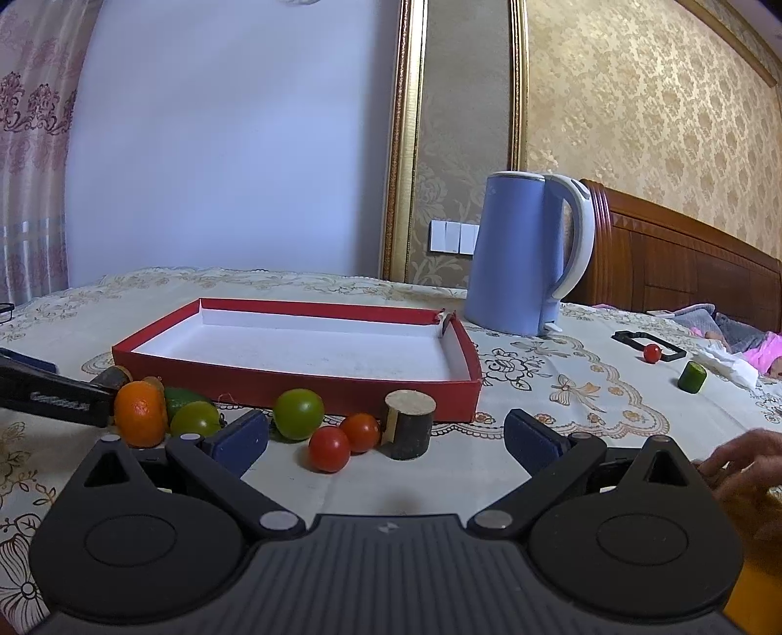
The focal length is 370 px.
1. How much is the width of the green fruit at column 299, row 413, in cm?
I'd say 3.4 cm.
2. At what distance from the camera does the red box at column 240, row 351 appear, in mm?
About 368 mm from the camera.
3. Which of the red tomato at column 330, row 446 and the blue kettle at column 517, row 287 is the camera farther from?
The blue kettle is further.
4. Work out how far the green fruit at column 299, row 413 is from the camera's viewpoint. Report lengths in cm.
About 22.8 cm from the camera.
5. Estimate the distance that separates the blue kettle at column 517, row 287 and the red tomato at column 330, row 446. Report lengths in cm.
The distance is about 38.0 cm.
